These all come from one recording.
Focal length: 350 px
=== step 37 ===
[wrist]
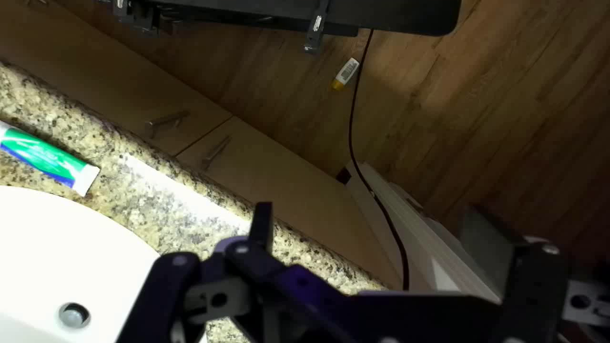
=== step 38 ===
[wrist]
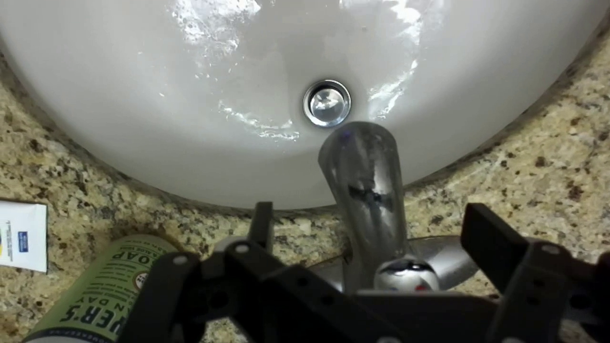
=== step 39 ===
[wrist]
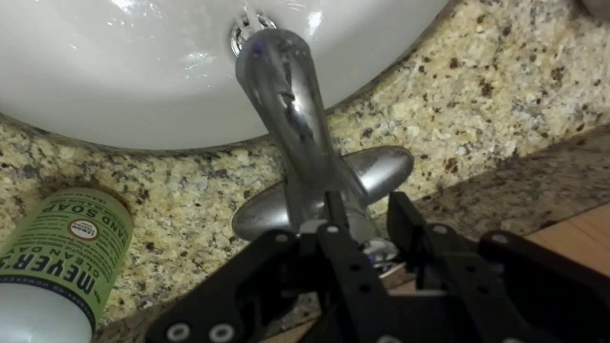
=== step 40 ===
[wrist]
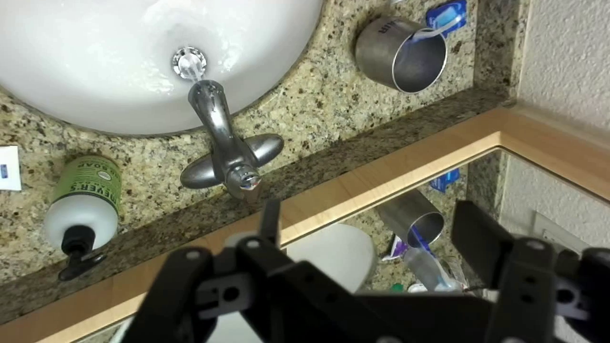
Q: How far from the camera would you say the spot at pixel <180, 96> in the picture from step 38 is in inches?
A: By my estimate, the spot at pixel <180, 96> in the picture from step 38 is 10.0 inches from the camera.
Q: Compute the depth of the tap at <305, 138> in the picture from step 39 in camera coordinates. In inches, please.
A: The tap at <305, 138> in the picture from step 39 sits 7.7 inches from the camera.
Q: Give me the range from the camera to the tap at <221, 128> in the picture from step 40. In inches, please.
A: The tap at <221, 128> in the picture from step 40 appears at a camera distance of 16.5 inches.
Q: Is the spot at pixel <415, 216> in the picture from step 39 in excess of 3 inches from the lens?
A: yes
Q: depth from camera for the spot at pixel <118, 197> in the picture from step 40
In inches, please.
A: The spot at pixel <118, 197> in the picture from step 40 lies at roughly 16.1 inches from the camera.
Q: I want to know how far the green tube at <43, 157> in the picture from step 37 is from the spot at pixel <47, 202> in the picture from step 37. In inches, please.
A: The actual distance between the green tube at <43, 157> in the picture from step 37 and the spot at pixel <47, 202> in the picture from step 37 is close to 2.3 inches.
